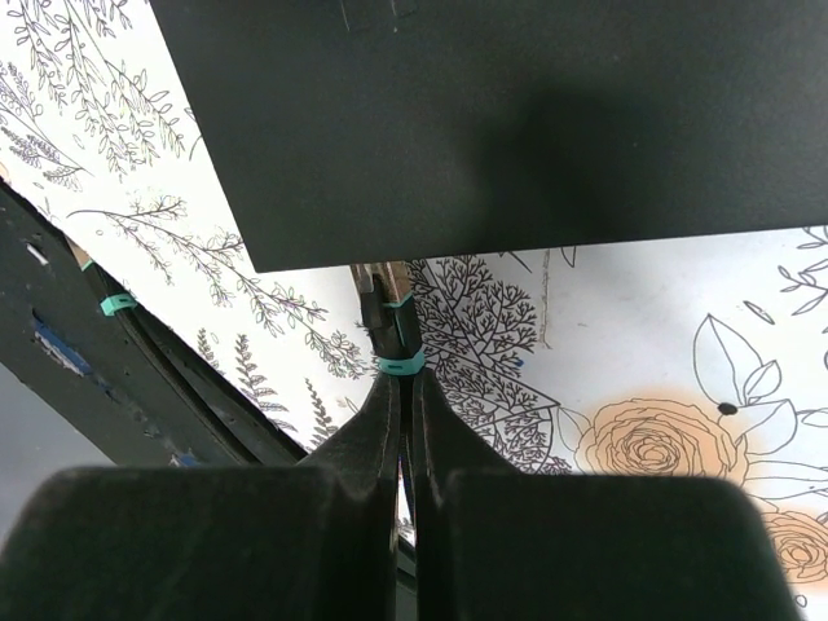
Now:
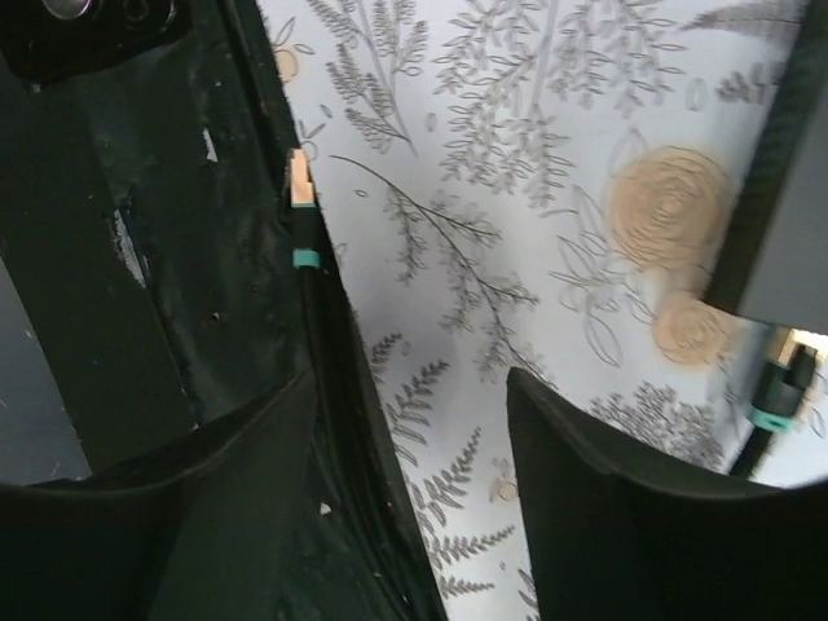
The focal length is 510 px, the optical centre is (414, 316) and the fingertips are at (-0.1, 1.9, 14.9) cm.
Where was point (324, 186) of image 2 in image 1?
[82, 243]
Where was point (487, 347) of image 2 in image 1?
[254, 304]
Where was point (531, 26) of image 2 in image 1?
out of view
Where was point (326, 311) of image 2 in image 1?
[148, 335]
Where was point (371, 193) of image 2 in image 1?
[103, 227]
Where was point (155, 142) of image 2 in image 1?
[20, 273]
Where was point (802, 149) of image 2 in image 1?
out of view
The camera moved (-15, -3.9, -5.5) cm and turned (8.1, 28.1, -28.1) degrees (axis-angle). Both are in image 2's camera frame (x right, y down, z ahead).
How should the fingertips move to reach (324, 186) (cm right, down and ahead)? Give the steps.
In image 1: (82, 243)
Lens distortion: small
With the camera's turn undone = (82, 243) rotated by (-8.1, -28.1, 28.1) degrees = (-325, -24)
Parallax in x = -325 - 324 = -649 px
Pixels from centre = -325 - 414 = -739 px
Depth = (focal length · move right - pixels from centre · move ahead) / parallax = (510 · (-15) - (-739) · (-5.5)) / (-649) = (-7650 - 4064.5) / (-649) = -11714.5 / (-649) = 18.1 cm
Right of the camera = (x - centre x) · depth / focal length = (324 - 414) · 18.1 / 510 = -3.2 cm
Down from the camera = (y - centre y) · depth / focal length = (186 - 316) · 18.1 / 510 = -4.6 cm
Offset = (right, down, depth) - fingertips = (-3.2, -4.6, 18.1) - (-0.1, 1.9, 14.9) = (-3.1, -6.5, 3.2) cm
Between the fingers? no
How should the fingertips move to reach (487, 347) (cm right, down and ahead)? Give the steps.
In image 1: (254, 304)
Lens distortion: small
With the camera's turn undone = (254, 304) rotated by (-8.1, -28.1, 28.1) degrees = (-72, 209)
Parallax in x = -72 - 487 = -559 px
Pixels from centre = -72 - 414 = -486 px
Depth = (focal length · move right - pixels from centre · move ahead) / parallax = (510 · (-15) - (-486) · (-5.5)) / (-559) = (-7650 - 2673) / (-559) = -10323 / (-559) = 18.5 cm
Right of the camera = (x - centre x) · depth / focal length = (487 - 414) · 18.5 / 510 = 2.6 cm
Down from the camera = (y - centre y) · depth / focal length = (347 - 316) · 18.5 / 510 = 1.1 cm
Offset = (right, down, depth) - fingertips = (2.6, 1.1, 18.5) - (-0.1, 1.9, 14.9) = (2.7, -0.8, 3.6) cm
Between the fingers? no
